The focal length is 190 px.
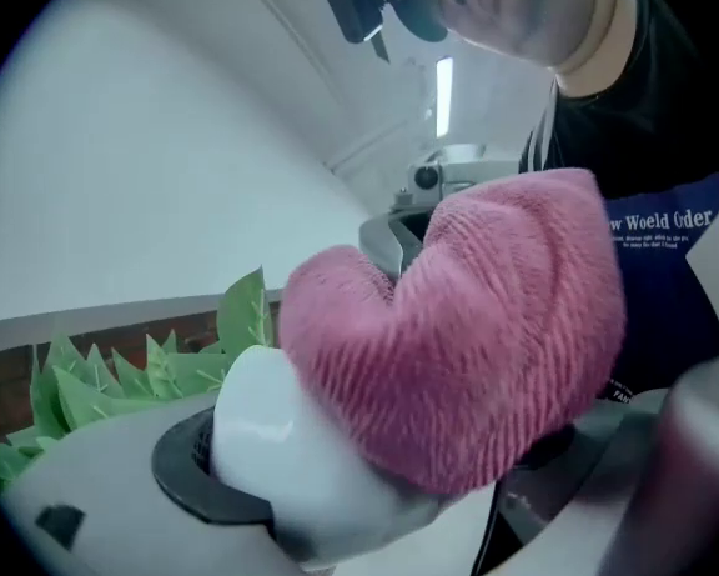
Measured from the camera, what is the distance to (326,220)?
118.1cm

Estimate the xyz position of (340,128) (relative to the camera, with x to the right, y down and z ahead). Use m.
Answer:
(-0.236, -1.731, 1.707)

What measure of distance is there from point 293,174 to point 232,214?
77.4 centimetres

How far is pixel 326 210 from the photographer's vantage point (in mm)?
1293

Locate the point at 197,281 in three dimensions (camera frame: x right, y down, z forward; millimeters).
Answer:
(-297, -13, 294)

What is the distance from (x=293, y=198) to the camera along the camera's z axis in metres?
0.903

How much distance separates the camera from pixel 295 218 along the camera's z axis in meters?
0.808

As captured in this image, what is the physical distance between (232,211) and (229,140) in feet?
1.458

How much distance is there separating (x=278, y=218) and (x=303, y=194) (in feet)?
1.502

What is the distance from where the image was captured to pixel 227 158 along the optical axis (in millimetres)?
543

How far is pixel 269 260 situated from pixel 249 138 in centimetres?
76.3

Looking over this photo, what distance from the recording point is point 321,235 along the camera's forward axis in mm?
990

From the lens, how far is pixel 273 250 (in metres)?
0.565

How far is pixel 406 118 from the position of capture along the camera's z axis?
156.1 centimetres

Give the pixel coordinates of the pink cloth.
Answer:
(468, 337)

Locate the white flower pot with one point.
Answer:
(269,436)
